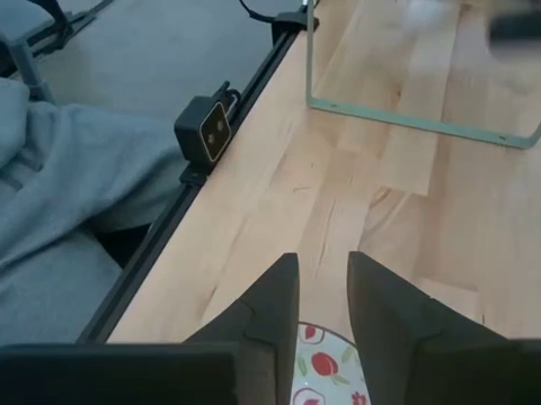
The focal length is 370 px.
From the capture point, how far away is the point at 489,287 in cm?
26.5

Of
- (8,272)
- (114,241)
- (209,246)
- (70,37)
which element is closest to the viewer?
(209,246)

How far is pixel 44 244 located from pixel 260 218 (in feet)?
1.26

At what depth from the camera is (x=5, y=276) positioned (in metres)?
0.50

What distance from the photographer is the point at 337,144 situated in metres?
0.36

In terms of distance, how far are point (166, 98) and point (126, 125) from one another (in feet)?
4.13

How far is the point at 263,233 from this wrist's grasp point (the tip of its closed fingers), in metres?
0.20

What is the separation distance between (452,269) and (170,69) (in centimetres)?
200.1

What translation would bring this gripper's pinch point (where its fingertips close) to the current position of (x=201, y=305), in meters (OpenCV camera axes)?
(-0.068, 0.058, 0.169)

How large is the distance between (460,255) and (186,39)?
2.23m

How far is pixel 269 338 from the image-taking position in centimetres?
5.9

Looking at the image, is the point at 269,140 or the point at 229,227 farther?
the point at 269,140

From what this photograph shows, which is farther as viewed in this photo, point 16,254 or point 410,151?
point 16,254

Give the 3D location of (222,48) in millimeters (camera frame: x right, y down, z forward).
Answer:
(-266, -865, 2077)

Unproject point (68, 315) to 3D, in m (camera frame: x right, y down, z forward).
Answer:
(-0.270, 0.152, 0.500)

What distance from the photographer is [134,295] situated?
28.7cm

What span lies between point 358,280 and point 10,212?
58.9cm

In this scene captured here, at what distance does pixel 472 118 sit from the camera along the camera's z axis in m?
0.37

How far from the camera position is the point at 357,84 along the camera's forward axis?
1.378 feet

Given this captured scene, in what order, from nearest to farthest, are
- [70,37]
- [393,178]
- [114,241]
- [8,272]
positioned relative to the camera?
[393,178]
[8,272]
[114,241]
[70,37]

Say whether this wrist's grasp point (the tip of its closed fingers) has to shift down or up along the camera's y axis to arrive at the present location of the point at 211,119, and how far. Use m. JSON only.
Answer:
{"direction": "up", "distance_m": 0.093}

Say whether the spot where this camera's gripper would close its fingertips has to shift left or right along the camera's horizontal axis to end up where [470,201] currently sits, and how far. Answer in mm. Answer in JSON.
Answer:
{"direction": "right", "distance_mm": 160}

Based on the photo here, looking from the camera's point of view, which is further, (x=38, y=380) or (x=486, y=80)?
(x=486, y=80)

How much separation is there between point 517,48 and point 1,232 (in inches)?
23.93

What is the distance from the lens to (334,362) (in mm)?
201

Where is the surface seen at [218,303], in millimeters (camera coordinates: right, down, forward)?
(-39, 76, 277)

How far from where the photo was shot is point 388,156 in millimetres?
350
